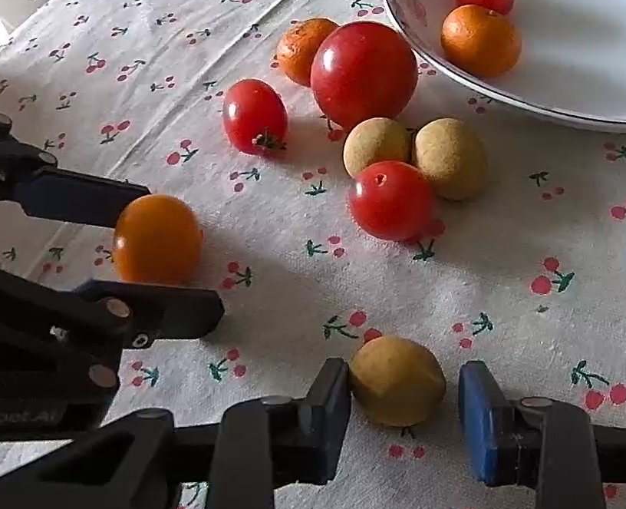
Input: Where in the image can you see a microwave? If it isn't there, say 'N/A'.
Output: N/A
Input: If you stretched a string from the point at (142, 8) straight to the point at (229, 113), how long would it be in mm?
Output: The estimated distance from the point at (229, 113) to the point at (142, 8) is 155 mm.
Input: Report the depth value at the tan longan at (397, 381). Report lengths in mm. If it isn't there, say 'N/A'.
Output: The depth of the tan longan at (397, 381) is 136 mm.
